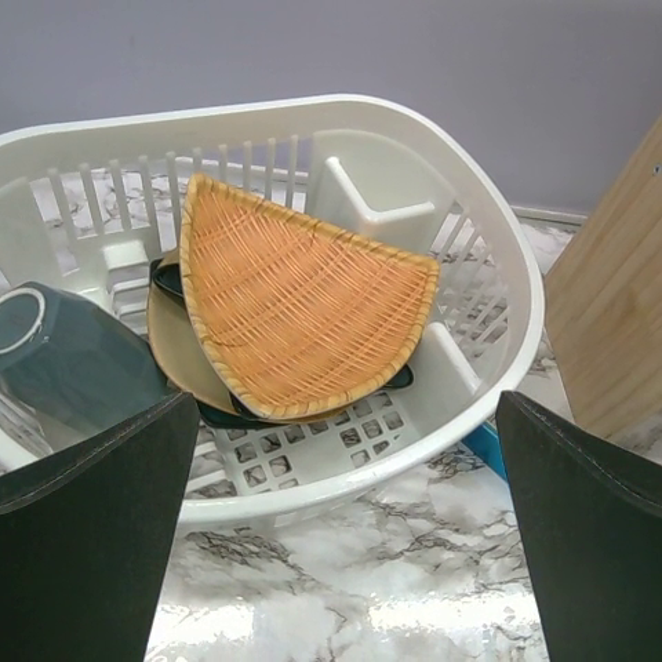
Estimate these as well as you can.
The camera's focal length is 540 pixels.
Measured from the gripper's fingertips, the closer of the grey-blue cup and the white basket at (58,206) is the grey-blue cup.
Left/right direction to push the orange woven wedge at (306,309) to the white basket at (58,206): left.
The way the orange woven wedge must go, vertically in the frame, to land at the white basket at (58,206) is up.
